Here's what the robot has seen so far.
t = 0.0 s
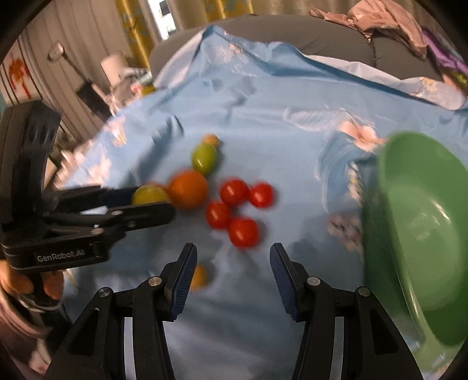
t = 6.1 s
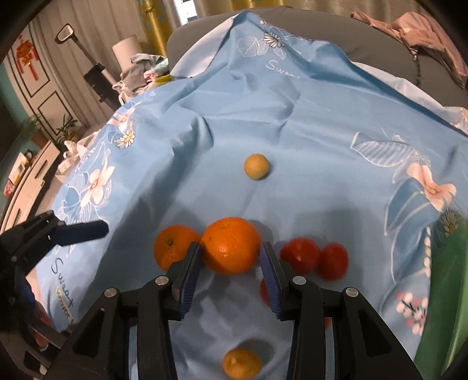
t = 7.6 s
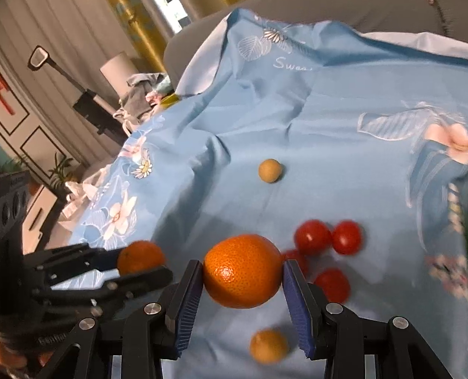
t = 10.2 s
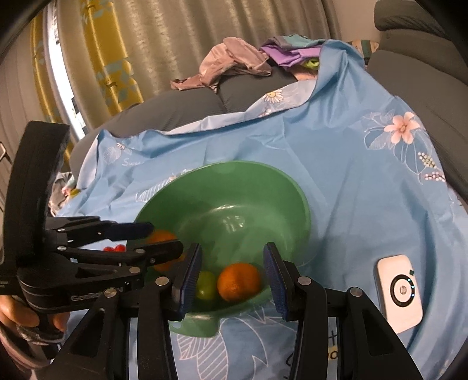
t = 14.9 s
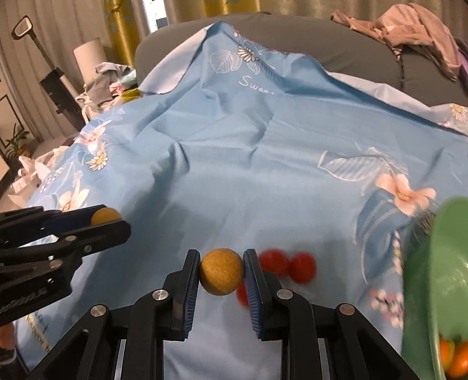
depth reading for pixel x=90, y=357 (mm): 35
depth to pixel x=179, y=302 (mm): 72
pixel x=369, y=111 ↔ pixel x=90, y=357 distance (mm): 547
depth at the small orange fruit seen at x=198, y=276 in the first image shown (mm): 140
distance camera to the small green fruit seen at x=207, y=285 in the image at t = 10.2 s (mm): 172
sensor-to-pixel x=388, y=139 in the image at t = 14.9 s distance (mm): 299
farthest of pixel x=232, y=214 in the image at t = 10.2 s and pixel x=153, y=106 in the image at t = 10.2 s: pixel x=153, y=106 in the image at t = 10.2 s
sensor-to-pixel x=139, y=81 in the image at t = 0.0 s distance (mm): 561
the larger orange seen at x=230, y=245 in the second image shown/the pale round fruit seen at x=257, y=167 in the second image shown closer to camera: larger orange
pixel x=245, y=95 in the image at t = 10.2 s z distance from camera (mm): 526
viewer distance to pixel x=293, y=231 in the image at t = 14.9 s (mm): 210
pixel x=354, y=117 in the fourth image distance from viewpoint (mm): 406
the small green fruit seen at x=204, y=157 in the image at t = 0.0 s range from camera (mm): 215
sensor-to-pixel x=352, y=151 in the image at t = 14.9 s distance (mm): 285
